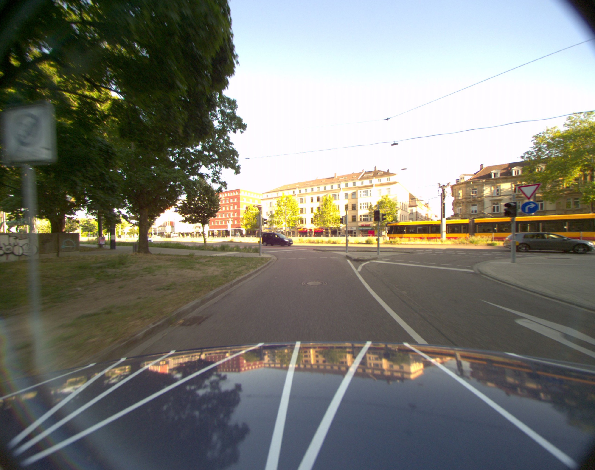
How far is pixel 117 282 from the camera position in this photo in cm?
688

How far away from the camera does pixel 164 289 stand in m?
6.30

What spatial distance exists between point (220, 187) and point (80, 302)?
38.0ft

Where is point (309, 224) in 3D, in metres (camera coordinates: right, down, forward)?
(3.70, -4.13, 68.87)

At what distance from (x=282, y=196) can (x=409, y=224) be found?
38159 millimetres

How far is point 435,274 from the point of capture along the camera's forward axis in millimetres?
8625

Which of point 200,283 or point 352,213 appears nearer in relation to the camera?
point 200,283

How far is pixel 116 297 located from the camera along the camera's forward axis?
5.51 m

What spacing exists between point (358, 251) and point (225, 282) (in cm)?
1279

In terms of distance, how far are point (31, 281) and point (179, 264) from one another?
4.70m

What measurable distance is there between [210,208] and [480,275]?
68.4ft

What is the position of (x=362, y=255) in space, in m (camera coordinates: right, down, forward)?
(4.69, 1.31, 15.36)

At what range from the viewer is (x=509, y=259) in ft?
41.3

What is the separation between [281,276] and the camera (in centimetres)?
842

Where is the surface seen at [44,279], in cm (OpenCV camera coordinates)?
(-832, 137, 685)

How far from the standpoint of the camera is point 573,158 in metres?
30.7

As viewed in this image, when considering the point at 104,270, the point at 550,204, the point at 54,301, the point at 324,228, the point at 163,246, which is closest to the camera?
the point at 54,301

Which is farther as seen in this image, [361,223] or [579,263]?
[361,223]

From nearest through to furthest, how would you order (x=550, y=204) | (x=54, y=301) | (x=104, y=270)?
(x=54, y=301) < (x=104, y=270) < (x=550, y=204)

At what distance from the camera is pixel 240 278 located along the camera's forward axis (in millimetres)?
7612

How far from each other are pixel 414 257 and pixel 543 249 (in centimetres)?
953

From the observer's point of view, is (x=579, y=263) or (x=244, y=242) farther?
(x=244, y=242)

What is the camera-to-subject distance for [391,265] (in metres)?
10.6
